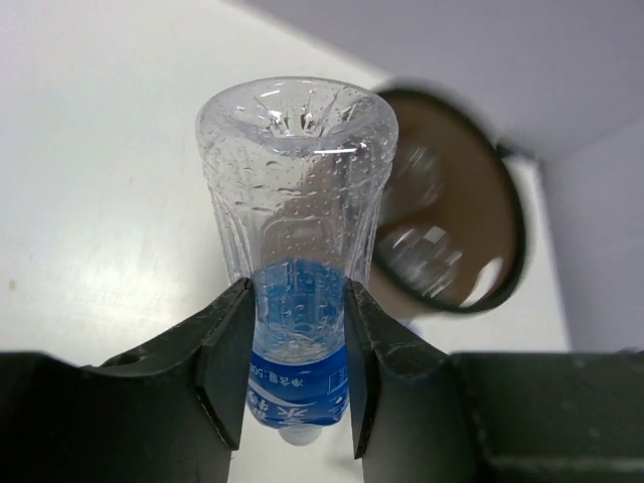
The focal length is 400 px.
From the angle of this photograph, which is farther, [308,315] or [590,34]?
[590,34]

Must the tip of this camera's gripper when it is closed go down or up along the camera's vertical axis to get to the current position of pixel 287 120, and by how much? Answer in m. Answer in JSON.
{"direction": "up", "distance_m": 0.070}

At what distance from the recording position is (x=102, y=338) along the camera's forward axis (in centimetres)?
39.4

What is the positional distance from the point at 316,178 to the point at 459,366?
4.92 inches

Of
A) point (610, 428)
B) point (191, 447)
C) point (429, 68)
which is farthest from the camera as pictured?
point (429, 68)

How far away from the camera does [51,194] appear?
41.6 centimetres

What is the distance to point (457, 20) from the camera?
610 millimetres

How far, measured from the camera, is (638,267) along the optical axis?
27.87 inches

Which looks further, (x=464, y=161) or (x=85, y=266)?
(x=85, y=266)

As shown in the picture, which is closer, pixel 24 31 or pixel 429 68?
pixel 24 31

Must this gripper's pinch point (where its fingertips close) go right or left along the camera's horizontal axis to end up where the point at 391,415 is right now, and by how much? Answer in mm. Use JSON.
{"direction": "right", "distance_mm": 17}

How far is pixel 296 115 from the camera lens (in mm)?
170

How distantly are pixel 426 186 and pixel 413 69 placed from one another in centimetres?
41.4

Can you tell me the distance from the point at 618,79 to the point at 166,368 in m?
0.893

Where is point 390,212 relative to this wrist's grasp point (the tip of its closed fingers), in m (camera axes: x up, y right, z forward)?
(0.047, 0.077, 0.221)

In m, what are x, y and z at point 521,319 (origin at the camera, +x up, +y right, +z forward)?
(-0.135, 0.376, 0.712)

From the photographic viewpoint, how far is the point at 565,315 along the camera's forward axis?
786 mm

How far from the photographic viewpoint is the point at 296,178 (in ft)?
0.509

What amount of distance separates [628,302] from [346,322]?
0.809 metres

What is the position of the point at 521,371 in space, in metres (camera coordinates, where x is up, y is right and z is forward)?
(-0.011, 0.017, 0.033)

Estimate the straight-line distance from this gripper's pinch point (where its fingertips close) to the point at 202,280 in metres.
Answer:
0.338

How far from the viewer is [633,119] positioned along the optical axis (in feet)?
2.503

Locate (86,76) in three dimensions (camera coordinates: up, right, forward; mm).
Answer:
(207, -280, 480)

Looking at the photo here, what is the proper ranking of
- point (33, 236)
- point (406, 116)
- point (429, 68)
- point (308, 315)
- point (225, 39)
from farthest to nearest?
point (429, 68) > point (225, 39) > point (33, 236) > point (406, 116) > point (308, 315)

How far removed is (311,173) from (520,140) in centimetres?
84.0

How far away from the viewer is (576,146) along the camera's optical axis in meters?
0.842

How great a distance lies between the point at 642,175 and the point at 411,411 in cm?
92.9
